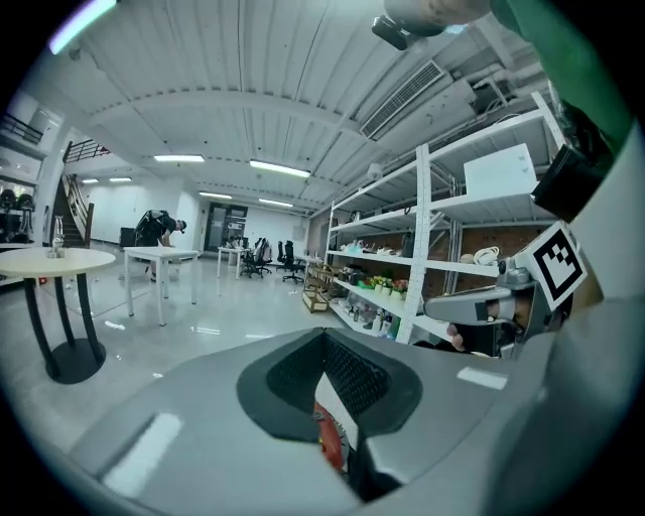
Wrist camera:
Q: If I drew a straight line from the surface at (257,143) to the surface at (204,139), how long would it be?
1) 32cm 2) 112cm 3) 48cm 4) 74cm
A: 2
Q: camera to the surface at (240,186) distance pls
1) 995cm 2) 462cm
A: 2
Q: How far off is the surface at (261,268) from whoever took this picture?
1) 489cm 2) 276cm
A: 1
